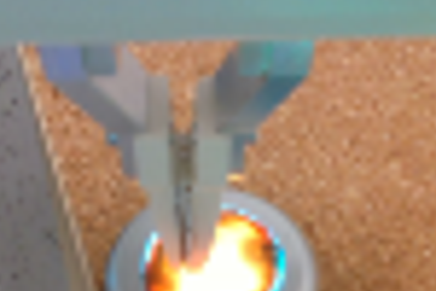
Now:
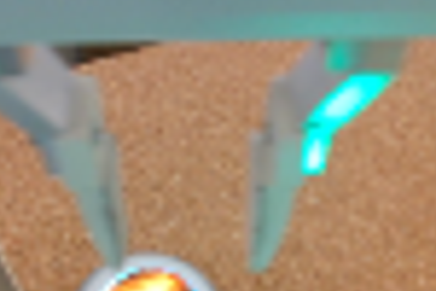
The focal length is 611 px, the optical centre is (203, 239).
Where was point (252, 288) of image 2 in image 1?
[362, 259]
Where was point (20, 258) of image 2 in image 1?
[77, 176]
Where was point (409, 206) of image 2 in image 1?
out of view
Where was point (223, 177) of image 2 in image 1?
[345, 115]
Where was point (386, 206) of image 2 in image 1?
out of view
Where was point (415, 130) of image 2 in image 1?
out of view
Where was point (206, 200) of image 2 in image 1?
[318, 140]
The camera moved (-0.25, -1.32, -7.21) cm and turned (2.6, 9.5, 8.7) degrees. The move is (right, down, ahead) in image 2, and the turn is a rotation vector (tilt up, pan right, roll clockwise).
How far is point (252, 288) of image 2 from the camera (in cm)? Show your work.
Match in image 1: (362, 259)
Lens distortion: small
Corrected for the turn = (362, 259) rotated by (-2.6, -9.5, -8.7) degrees = (261, 270)
Shift in y = 270 - 288 = -18 px
Pixels from centre = 270 - 239 = 31 px
Depth = (focal length * move down - pixels from centre * move ahead) / shift = (611 * (-1.32) - 31 * (-7.21)) / (-18) = (-806.52 - (-223.51)) / (-18) = -583.01 / (-18) = 32.4 cm
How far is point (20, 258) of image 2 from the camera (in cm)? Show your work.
Match in image 1: (77, 176)
Lens distortion: small
Corrected for the turn = (77, 176) rotated by (-2.6, -9.5, -8.7) degrees = (-39, 230)
Shift in x = -39 - 20 = -59 px
Pixels from centre = -39 - 203 = -242 px
Depth = (focal length * move right - pixels from centre * move ahead) / shift = (611 * (-0.25) - (-242) * (-7.21)) / (-59) = (-152.75 - 1744.82) / (-59) = -1897.57 / (-59) = 32.2 cm
